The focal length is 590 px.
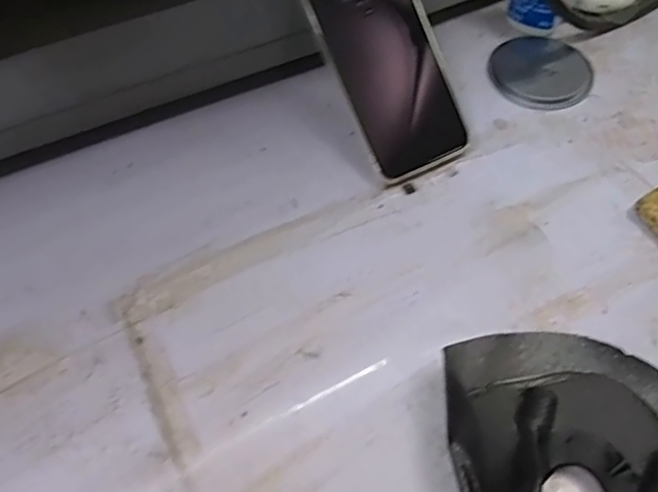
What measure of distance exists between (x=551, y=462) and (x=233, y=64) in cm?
33.8

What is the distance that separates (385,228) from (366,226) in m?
0.013

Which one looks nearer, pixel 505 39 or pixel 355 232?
pixel 355 232

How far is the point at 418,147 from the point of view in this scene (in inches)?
15.75

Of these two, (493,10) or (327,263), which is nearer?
(327,263)

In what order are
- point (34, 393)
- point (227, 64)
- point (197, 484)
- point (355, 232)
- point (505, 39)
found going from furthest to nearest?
point (505, 39), point (227, 64), point (355, 232), point (34, 393), point (197, 484)

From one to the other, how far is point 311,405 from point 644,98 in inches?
13.54

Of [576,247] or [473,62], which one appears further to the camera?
[473,62]

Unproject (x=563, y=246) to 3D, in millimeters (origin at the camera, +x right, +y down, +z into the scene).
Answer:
(151, 0, 369)

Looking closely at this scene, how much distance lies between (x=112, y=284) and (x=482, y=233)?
0.771 ft

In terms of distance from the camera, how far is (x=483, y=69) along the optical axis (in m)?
0.463

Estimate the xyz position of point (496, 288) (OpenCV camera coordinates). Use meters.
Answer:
(0.103, 0.026, 0.357)

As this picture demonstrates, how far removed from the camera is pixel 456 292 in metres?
0.357

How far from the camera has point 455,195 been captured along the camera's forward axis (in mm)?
397

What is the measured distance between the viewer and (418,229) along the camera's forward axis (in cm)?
38.3

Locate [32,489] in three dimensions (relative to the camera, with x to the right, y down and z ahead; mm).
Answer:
(-149, 123, 316)

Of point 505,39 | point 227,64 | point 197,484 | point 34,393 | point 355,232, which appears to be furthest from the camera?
point 505,39

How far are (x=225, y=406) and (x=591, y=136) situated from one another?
31.4 cm

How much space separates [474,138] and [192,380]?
25.2 centimetres

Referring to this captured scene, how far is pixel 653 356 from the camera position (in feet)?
1.077

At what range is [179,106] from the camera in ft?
1.468

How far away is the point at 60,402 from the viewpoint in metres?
0.339

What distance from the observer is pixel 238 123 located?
44.0 centimetres
